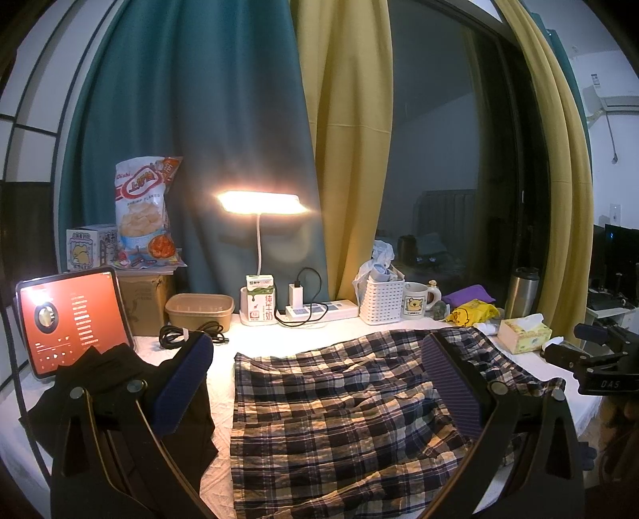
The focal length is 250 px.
1. Distance, the spot at pixel (460,387) to the spot at pixel (235,136) in inches?
About 23.3 in apart.
2. Camera-to-spot at pixel (497,191) range in inches?
Estimated at 36.5 in.
3. how far away is the spot at pixel (110,290) from the camera in this shot
[inches]
It's about 13.6 in away.
4. how far is the spot at pixel (110,290) from the spot at pixel (260,158) in real life
[inches]
I'd say 17.0 in.
